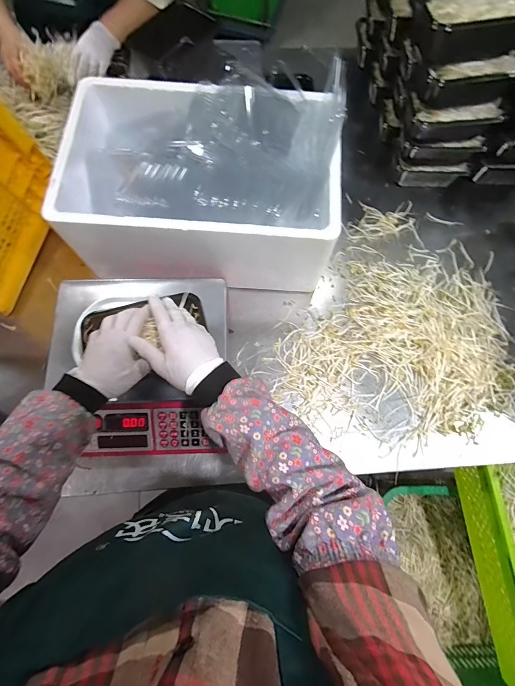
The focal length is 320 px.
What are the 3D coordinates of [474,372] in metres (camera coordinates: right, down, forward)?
(0.420, 0.056, 0.627)

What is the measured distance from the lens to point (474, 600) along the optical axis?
848 millimetres

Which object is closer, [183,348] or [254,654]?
[254,654]

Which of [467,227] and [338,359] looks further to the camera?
[467,227]

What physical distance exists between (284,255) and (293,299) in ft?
0.369

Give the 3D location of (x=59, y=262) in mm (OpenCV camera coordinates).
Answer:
(-448, -183, 732)

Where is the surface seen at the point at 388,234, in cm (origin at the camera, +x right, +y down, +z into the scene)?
(29.7, -24.7, 73.6)

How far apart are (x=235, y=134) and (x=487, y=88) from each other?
46.2 cm

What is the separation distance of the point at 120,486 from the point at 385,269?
686 mm

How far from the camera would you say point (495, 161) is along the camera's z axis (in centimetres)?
71.8

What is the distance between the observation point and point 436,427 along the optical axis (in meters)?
0.621

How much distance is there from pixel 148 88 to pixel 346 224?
1.572 feet

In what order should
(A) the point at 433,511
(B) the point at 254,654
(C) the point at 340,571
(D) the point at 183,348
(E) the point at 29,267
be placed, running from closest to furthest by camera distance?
(B) the point at 254,654
(C) the point at 340,571
(D) the point at 183,348
(E) the point at 29,267
(A) the point at 433,511

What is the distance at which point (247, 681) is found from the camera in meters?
0.191

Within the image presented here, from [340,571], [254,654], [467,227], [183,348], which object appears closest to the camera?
[254,654]

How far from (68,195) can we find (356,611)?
26.69 inches

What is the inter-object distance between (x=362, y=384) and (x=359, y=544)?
38.6 cm

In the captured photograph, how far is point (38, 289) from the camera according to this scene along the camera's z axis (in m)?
0.697

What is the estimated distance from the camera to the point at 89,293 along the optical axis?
565 millimetres

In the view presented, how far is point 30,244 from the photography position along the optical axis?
67.7 centimetres

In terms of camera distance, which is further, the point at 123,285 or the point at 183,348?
the point at 123,285

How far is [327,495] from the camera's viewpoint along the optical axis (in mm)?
333

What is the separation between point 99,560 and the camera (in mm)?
297
